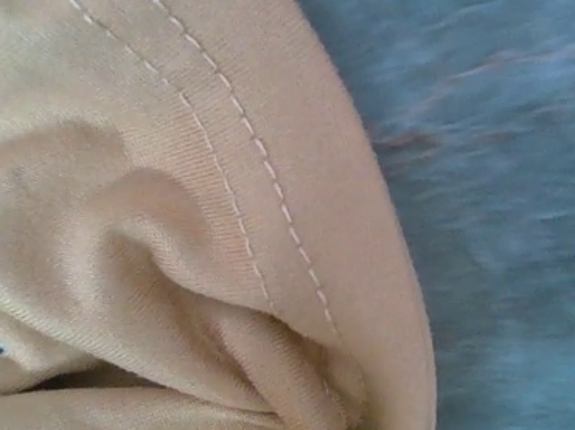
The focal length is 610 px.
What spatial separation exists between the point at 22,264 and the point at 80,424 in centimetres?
2.4

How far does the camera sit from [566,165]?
7.3 cm

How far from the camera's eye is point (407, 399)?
0.08 m

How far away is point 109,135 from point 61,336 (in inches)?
1.14

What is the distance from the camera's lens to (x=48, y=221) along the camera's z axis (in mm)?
81

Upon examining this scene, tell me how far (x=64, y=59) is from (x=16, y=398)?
50 millimetres

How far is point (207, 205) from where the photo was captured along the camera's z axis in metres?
0.08

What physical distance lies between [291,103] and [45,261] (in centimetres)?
3.9

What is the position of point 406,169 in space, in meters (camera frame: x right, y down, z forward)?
(0.015, -0.006, 0.077)

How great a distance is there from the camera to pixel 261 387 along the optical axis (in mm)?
80

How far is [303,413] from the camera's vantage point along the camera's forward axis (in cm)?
7.9

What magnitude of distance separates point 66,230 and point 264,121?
3.1 cm

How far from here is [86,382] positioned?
93mm

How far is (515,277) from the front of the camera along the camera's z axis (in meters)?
0.08

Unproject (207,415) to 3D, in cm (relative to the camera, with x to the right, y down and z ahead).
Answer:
(-1.1, 2.8, 8.5)

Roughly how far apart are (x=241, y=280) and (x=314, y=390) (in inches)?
0.70

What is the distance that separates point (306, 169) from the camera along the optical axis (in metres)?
0.07

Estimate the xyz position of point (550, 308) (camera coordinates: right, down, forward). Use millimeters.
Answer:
(37, 13, 81)
